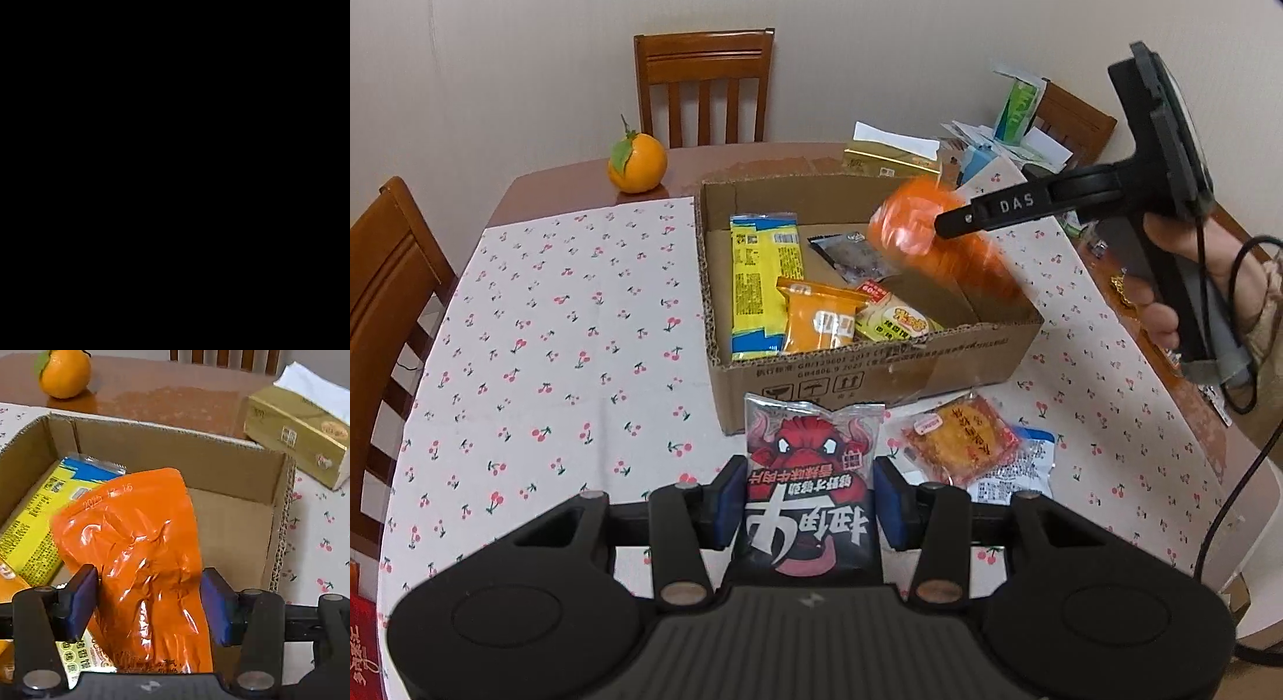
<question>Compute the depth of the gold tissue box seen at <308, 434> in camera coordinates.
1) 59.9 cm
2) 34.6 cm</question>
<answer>2</answer>
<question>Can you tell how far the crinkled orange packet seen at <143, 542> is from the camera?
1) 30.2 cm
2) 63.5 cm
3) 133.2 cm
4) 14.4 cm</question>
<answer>4</answer>
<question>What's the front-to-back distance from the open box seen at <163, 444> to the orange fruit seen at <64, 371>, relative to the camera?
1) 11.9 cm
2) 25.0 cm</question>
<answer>1</answer>
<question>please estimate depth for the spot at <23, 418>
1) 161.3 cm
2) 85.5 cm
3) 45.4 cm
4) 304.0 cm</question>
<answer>3</answer>
